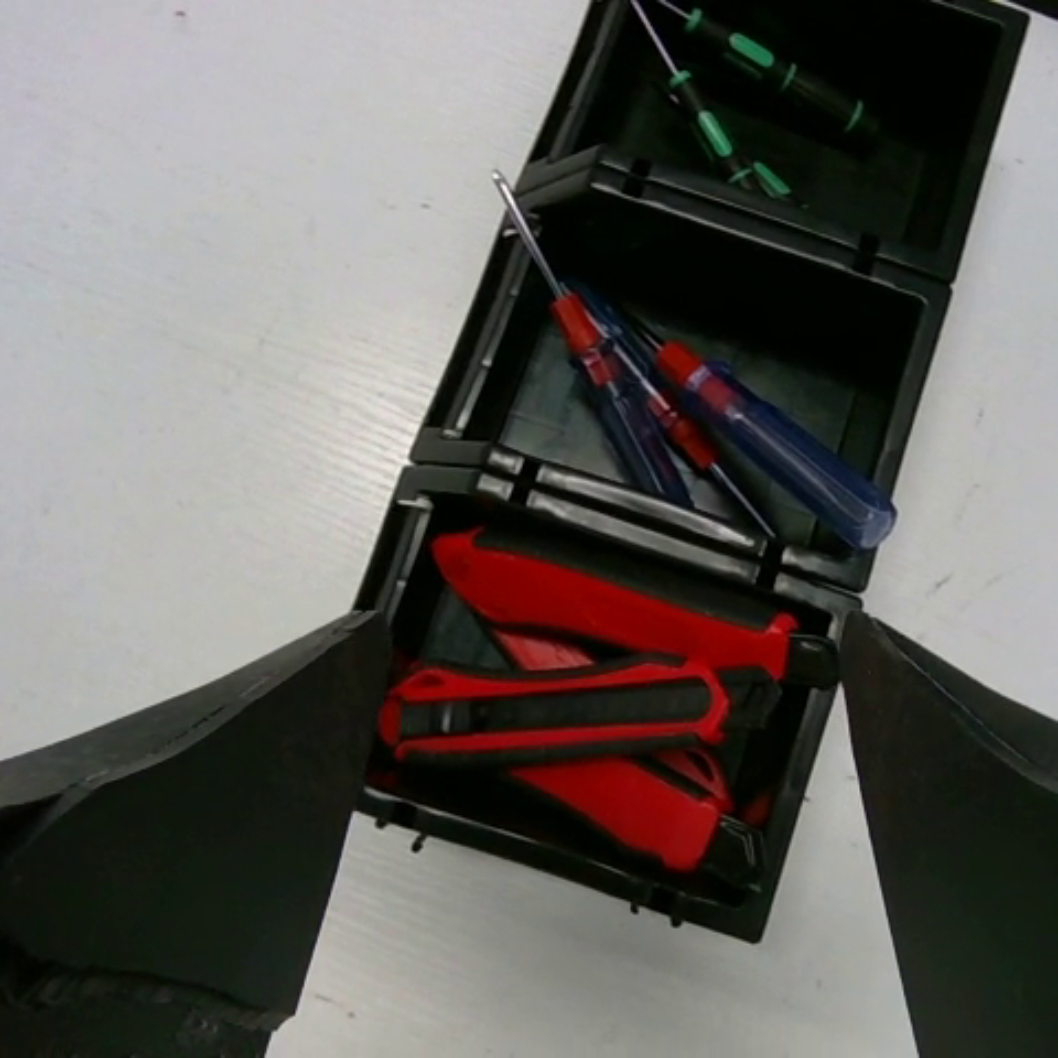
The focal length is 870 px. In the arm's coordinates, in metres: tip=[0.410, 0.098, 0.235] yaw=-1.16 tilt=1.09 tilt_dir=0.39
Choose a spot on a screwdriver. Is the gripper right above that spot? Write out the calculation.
Screwdriver: at (635, 439)
Going straight down, the gripper lands at: (613, 676)
Offset right in the image ≈ 0.007 m
Offset up in the image ≈ 0.097 m
Image right, in the arm's axes = (cos(yaw), sin(yaw)) = (cos(-1.16), sin(-1.16)) = (0.399, -0.917)
Image up, in the arm's axes = (-sin(yaw), cos(yaw)) = (0.917, 0.399)
Move = offset right · image right + offset up · image up = 0.007 · (0.399, -0.917) + 0.097 · (0.917, 0.399) = (0.092, 0.032) m
Goal = tip + move = (0.410, 0.098) + (0.092, 0.032) = (0.502, 0.130) m
Length of the move = √(0.092² + 0.032²) = 0.097 m
Lined up (within 0.02 m)? 0.097 ≥ 0.02, so no
